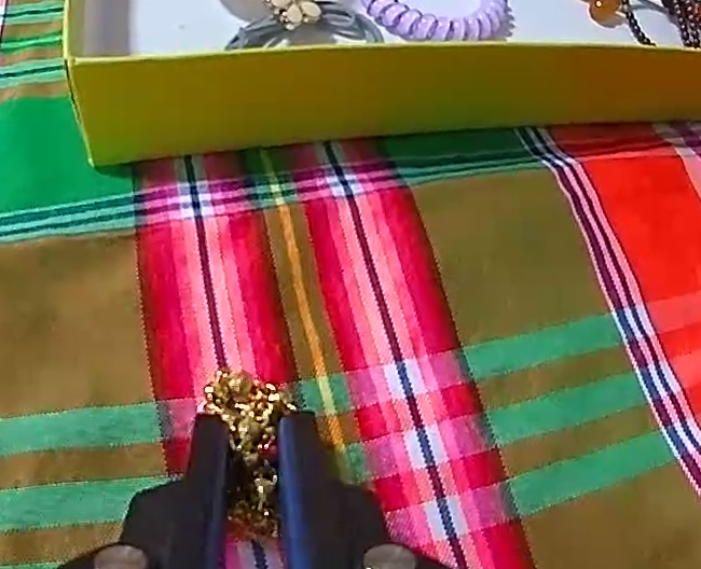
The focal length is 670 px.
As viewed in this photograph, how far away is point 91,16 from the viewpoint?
0.173 metres

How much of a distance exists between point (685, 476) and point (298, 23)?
6.34 inches

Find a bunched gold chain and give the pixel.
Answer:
(250,416)

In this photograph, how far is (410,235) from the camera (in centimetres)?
15.9

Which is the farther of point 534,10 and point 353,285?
point 534,10

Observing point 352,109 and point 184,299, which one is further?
point 352,109

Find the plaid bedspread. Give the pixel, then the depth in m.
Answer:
[45, 341], 0.132 m

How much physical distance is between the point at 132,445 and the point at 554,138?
0.471ft

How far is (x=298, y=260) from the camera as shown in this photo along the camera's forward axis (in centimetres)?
15.2

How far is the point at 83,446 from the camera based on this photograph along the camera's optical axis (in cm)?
12.2

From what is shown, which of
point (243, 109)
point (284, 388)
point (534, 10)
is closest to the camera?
point (284, 388)

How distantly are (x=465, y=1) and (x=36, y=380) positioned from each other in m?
0.187

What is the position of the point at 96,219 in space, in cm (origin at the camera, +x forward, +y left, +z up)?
(15.2, 6.1, 1.6)

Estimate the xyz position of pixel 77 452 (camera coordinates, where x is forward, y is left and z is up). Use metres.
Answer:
(0.121, 0.054, -0.034)

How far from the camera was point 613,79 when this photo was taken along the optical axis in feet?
0.573

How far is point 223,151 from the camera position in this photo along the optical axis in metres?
0.169

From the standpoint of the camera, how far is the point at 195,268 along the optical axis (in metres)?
0.148

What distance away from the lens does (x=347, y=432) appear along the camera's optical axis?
133 millimetres

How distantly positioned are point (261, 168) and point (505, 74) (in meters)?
0.069
